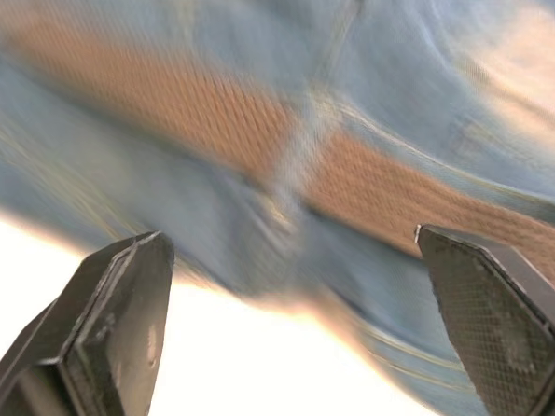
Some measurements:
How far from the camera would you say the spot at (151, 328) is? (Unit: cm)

8.0 cm.

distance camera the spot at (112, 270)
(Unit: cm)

6.8 cm.

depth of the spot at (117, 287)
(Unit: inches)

2.5 in.

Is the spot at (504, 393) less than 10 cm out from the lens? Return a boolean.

True

